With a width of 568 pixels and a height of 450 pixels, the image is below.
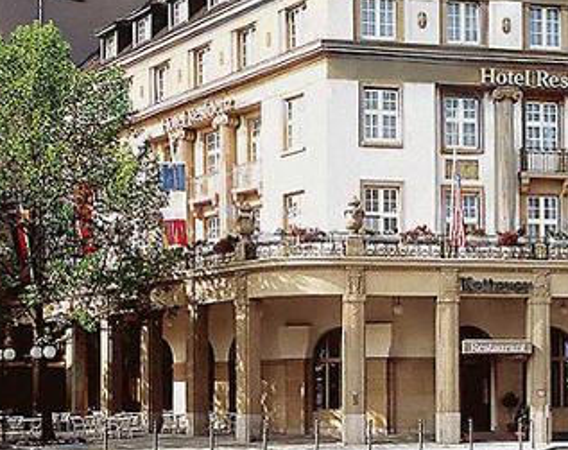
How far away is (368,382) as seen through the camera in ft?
183

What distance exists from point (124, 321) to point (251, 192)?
24.3 ft

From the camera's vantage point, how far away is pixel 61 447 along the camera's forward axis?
50.6 m

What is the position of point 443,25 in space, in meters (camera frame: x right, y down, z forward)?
(5.69, -7.11, 55.65)

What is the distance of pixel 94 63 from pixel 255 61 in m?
19.3

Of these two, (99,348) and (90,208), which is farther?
(99,348)

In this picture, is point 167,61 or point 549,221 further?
point 167,61

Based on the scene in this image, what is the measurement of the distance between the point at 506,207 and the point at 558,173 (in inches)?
91.0

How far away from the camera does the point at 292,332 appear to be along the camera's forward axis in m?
57.4

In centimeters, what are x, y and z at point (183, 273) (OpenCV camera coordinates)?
(-373, 180, 5870)

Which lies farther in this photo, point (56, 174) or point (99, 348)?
point (99, 348)

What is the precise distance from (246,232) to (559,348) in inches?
516

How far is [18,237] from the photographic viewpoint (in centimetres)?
5414

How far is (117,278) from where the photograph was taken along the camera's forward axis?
5342 centimetres

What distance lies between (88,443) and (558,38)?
22.1 meters

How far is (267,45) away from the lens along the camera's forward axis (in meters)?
58.7

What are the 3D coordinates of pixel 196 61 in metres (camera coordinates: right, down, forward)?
(-3.61, -6.74, 65.03)

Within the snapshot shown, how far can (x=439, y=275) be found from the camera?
51.4m

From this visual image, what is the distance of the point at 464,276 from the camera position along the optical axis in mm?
51785

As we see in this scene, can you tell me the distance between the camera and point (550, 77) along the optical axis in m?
56.2

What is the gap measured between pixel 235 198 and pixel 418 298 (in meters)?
9.23
